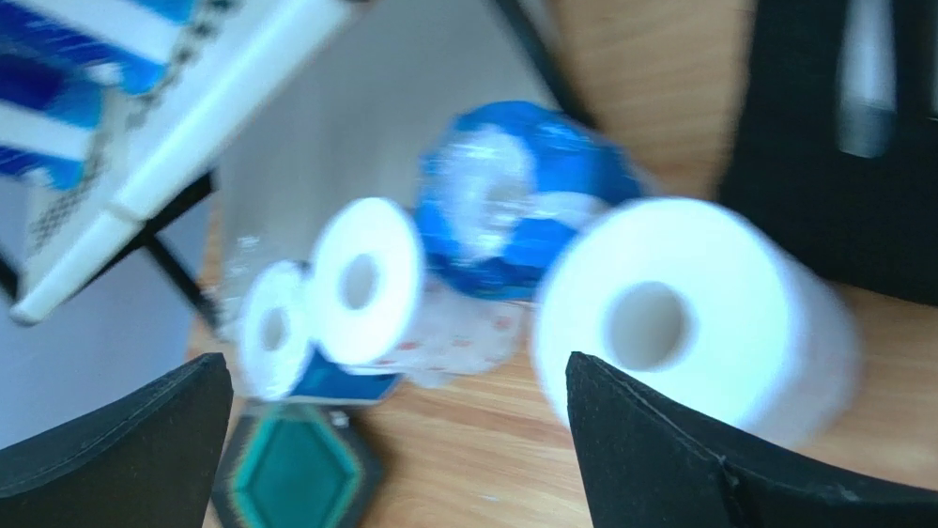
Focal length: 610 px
To line the blue-wrapped roll at (x=510, y=207) up horizontally with the plain white roll at (x=722, y=340) in the image, which way should it slide, right or left?
(A) right (B) left
Answer: (A) right
Which edge of the image, right or left, should be trimmed inward to remove the plain white roll at (x=722, y=340) while keeping the blue-wrapped roll at (x=510, y=207)?
(A) left (B) right
Answer: (B) right
